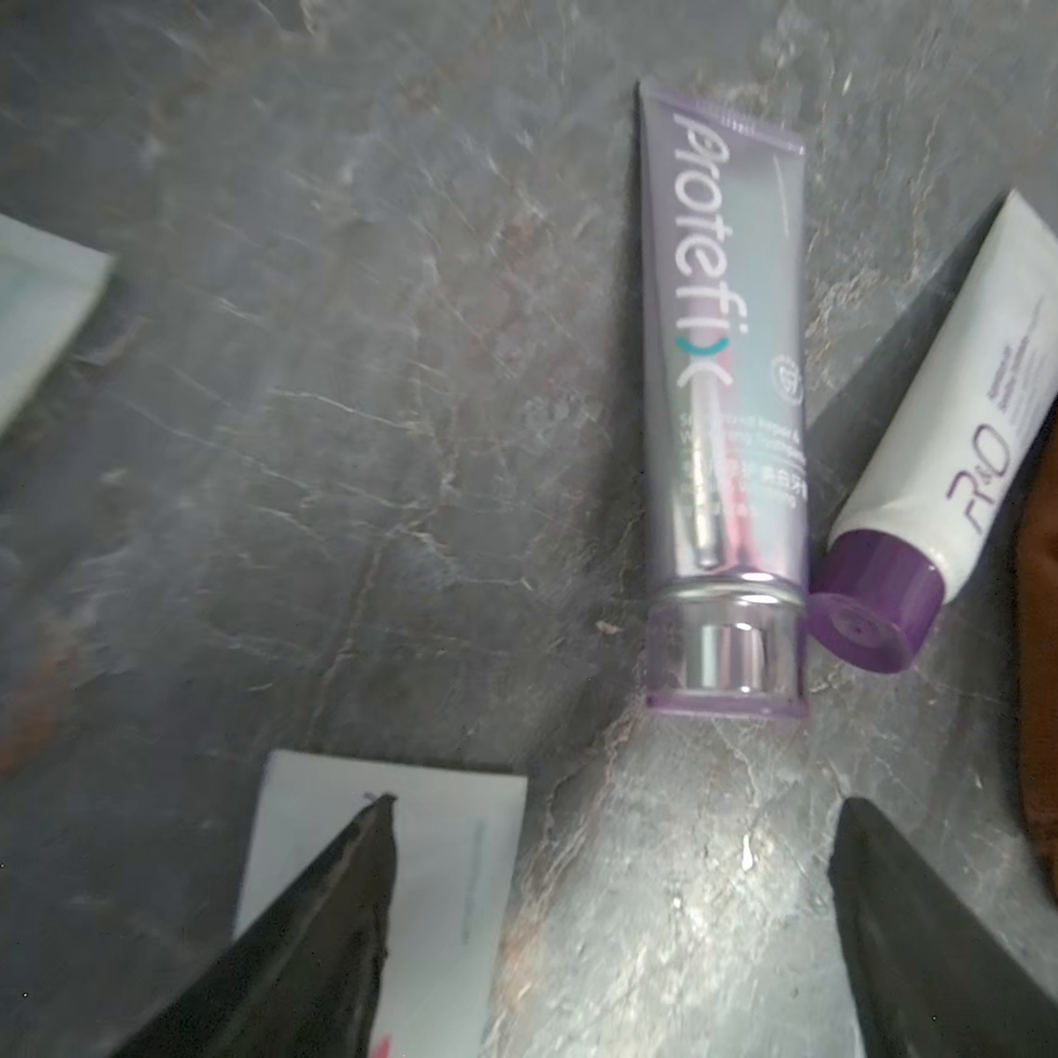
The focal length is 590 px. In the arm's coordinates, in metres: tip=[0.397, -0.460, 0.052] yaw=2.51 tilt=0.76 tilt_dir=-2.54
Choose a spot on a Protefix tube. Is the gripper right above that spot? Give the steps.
Protefix tube: at (727, 368)
Spot straight below the gripper: (562, 809)
Error right in the image ≈ 0.030 m
Error up in the image ≈ 0.088 m
Image right, in the arm's axes = (cos(yaw), sin(yaw)) = (cos(2.51), sin(2.51)) = (-0.807, 0.590)
Image up, in the arm's axes = (-sin(yaw), cos(yaw)) = (-0.590, -0.807)
Move = error right × image right + error up × image up = 0.030 × (-0.807, 0.590) + 0.088 × (-0.590, -0.807) = (-0.076, -0.053) m
New position = tip + move = (0.397, -0.460) + (-0.076, -0.053) = (0.321, -0.513) m
Distance to move = √((-0.076)² + (-0.053)²) = 0.093 m
Lined up (within 0.02 m)? 0.093 ≥ 0.02, so no
